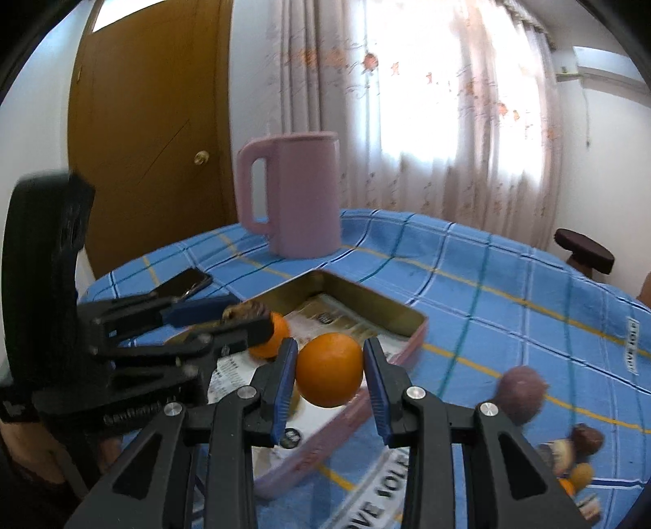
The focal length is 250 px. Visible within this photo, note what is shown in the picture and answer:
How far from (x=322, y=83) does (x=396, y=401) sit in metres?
1.11

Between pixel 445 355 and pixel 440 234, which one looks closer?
pixel 445 355

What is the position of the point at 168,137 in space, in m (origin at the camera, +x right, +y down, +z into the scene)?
(-0.658, -0.586, 0.746)

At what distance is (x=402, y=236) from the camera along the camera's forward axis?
423mm

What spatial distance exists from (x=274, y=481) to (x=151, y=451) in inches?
3.35

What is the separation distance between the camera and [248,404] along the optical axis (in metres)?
0.07

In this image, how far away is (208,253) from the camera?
42.4 centimetres

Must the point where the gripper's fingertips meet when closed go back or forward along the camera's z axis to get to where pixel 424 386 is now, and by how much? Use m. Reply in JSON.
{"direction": "forward", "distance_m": 0.066}

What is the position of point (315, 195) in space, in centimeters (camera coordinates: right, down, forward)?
(-2.0, -13.9, 39.3)

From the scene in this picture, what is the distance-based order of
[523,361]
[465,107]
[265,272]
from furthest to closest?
[465,107] → [265,272] → [523,361]

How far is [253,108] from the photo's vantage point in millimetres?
782

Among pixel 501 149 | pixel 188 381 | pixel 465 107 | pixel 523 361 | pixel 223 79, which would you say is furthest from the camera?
pixel 501 149

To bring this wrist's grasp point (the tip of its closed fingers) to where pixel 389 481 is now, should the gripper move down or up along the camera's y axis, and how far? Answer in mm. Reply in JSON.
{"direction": "down", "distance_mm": 98}

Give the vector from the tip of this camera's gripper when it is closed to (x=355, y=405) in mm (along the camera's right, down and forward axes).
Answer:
(16, 43, 15)

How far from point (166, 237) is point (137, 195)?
235mm

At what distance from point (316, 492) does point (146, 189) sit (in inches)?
44.34

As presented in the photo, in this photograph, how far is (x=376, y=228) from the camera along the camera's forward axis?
461 millimetres

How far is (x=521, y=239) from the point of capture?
153.9cm

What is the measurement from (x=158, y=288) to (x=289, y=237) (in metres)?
0.24

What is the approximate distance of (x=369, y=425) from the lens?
0.17 meters

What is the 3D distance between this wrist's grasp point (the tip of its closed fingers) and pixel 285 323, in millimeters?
112

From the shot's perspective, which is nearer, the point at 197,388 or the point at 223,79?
the point at 197,388

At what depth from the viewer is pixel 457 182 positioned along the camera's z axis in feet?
3.85

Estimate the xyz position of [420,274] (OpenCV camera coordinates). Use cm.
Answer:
(14.1, -0.9, 36.4)

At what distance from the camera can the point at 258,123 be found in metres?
0.80

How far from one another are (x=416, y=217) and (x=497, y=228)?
1409 millimetres
